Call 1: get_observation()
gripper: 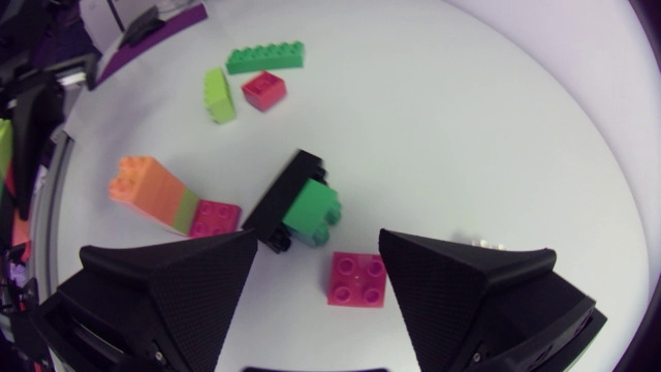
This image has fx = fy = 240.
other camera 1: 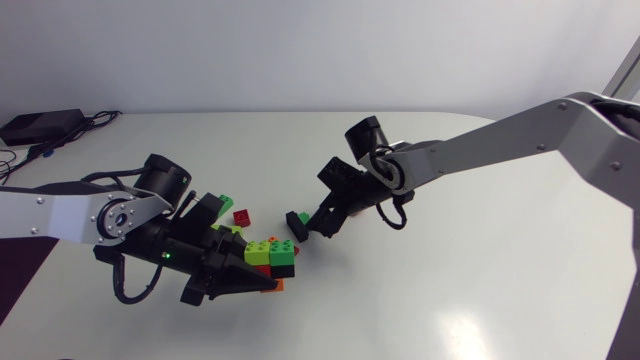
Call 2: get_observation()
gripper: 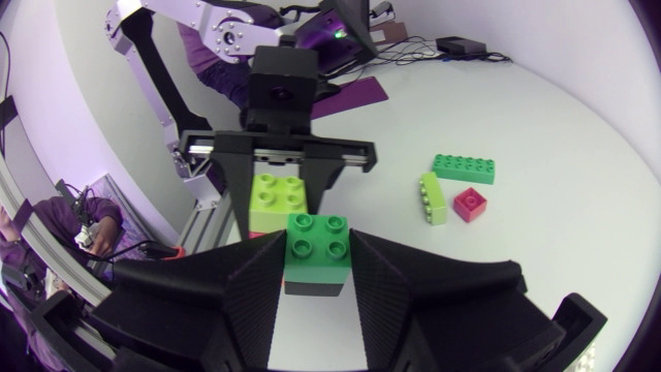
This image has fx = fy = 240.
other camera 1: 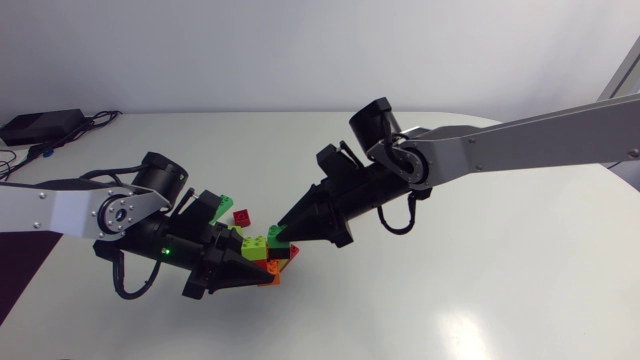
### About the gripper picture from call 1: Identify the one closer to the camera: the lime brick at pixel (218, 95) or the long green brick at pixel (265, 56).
lime brick

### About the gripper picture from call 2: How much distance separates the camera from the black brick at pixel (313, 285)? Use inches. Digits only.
4.7

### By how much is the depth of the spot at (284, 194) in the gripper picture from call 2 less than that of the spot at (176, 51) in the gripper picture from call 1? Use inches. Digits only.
7.9

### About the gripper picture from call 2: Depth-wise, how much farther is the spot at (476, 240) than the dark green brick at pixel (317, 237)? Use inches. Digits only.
4.2

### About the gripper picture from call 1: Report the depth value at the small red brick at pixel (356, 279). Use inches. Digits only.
4.8

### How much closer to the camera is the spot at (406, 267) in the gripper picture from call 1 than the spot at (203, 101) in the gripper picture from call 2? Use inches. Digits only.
63.4

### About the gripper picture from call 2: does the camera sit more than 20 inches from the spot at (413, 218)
no

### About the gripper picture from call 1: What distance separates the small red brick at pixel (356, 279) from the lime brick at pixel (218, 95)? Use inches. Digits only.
7.5

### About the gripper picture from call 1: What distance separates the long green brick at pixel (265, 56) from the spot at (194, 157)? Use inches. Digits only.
5.5

